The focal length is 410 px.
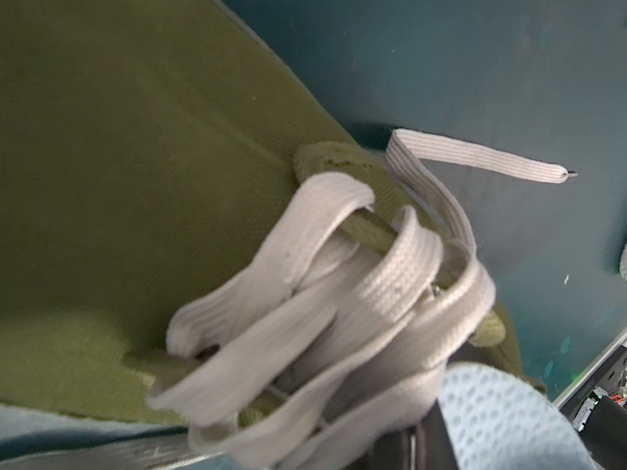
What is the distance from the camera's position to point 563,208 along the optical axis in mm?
263

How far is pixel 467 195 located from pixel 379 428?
5.96 inches

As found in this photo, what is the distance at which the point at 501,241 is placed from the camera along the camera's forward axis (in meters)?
0.237

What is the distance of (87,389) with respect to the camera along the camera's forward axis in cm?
14.2

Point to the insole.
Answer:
(512,458)

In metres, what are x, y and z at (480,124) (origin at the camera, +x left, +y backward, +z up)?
(-0.086, -0.193, 0.054)

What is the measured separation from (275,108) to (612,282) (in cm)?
40.4

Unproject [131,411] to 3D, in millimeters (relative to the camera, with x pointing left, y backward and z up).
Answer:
(55, -153, -52)

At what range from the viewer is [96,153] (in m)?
0.114

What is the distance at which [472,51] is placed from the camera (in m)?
0.173

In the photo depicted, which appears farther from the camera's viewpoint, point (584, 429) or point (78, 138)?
point (584, 429)

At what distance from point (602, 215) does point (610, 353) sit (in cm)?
22.2

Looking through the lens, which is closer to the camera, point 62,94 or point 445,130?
point 62,94

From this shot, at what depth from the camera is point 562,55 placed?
205 millimetres

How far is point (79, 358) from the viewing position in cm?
13.3

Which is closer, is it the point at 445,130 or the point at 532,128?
the point at 445,130

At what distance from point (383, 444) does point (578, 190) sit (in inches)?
10.54

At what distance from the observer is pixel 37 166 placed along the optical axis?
0.375 ft
